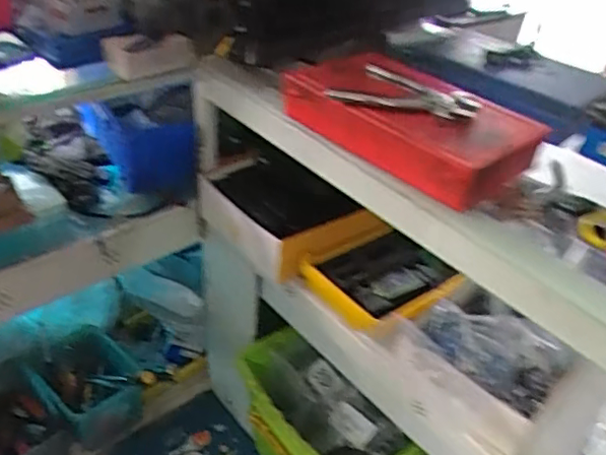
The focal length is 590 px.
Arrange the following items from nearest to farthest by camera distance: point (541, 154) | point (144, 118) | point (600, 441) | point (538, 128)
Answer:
point (600, 441), point (538, 128), point (144, 118), point (541, 154)

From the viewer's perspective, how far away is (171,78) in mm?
1025

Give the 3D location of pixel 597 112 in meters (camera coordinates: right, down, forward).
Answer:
(0.404, -0.158, 0.805)

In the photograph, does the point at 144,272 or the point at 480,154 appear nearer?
the point at 480,154

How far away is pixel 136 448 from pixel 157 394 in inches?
5.18

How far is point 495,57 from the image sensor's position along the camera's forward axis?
0.912 m

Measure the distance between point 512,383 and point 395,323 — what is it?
0.591 feet

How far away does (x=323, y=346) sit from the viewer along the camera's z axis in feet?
3.343

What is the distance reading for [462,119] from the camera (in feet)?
2.416

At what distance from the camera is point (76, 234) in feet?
3.462

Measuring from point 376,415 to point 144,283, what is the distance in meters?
0.562

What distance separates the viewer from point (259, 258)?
102.8 cm

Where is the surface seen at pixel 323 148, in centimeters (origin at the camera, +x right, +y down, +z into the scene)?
(2.8, -10.7, 80.4)

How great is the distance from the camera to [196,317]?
4.273 feet

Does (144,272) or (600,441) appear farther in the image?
(144,272)

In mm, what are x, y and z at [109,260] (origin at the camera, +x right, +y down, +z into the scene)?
(-349, 59, 1078)

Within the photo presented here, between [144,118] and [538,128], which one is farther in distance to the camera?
[144,118]

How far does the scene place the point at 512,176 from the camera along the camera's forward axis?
2.351 feet

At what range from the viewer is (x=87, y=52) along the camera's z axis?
95.6cm

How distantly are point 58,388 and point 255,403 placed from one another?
0.530m

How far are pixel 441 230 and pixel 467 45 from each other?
519 mm

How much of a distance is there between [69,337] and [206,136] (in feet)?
2.147

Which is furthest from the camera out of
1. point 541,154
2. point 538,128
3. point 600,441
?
point 541,154
